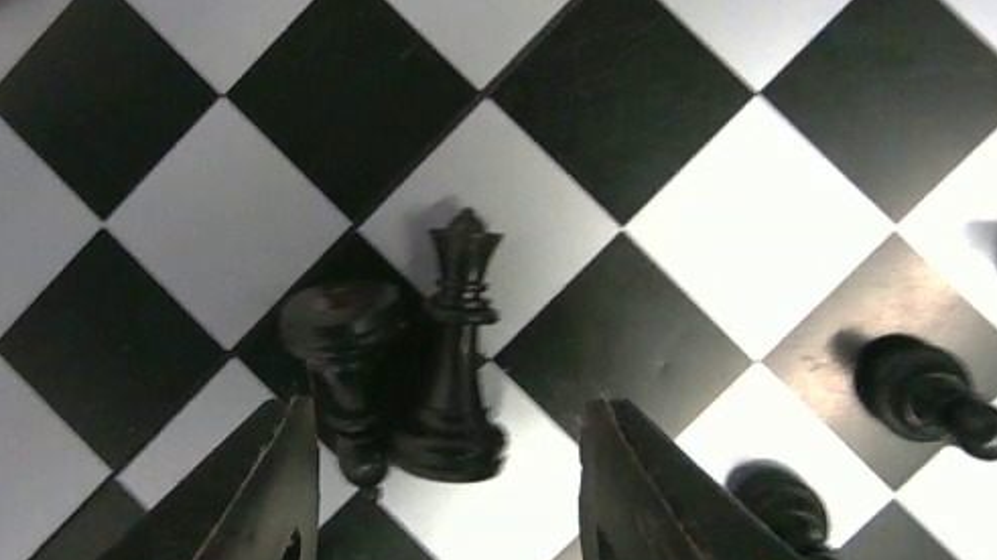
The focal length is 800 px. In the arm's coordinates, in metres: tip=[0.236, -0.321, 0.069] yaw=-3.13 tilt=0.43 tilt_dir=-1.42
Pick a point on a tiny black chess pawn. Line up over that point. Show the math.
Tiny black chess pawn: at (338, 325)
Going straight down, the gripper lands at: (463, 379)
Gap right in the image ≈ -0.019 m
Gap up in the image ≈ 0.010 m
Image right, in the arm's axes = (cos(yaw), sin(yaw)) = (cos(-3.13), sin(-3.13)) = (-1.000, -0.012)
Image up, in the arm's axes = (-sin(yaw), cos(yaw)) = (0.012, -1.000)
Move = gap right × image right + gap up × image up = -0.019 × (-1.000, -0.012) + 0.010 × (0.012, -1.000) = (0.019, -0.010) m
New position = tip + move = (0.236, -0.321) + (0.019, -0.010) = (0.255, -0.331) m
Length of the move = √(0.019² + (-0.010)²) = 0.021 m
Already lined up (within 0.02 m)? 0.021 ≥ 0.02, so no
